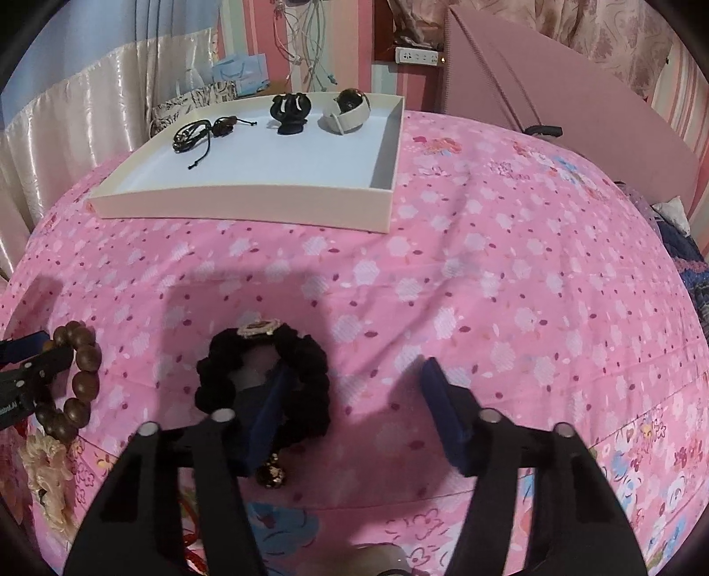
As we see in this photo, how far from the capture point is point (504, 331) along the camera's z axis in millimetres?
131

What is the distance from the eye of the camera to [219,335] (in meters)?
0.123

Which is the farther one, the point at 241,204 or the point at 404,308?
the point at 241,204

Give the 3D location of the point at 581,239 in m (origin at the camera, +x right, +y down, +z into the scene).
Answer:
(0.193, -0.043, 0.171)

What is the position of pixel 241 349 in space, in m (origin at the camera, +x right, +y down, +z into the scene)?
(-0.055, 0.029, 0.123)

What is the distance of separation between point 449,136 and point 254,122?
25.3 centimetres

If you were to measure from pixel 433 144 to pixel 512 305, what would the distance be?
0.665 ft

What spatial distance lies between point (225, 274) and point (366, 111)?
23.6cm

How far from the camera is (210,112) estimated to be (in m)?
0.315

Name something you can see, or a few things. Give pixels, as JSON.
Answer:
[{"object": "black cord bracelet", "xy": [195, 133]}, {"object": "white-strapped watch", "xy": [348, 111]}]

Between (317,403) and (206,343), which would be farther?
(206,343)

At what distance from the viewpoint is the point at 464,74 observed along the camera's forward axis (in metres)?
0.602

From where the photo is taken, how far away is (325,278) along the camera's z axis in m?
0.153

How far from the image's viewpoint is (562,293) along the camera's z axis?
0.142 m

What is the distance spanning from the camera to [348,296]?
0.479 ft

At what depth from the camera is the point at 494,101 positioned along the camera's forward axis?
2.130ft

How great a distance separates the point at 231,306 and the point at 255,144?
220mm

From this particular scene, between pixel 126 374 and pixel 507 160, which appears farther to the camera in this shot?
pixel 507 160
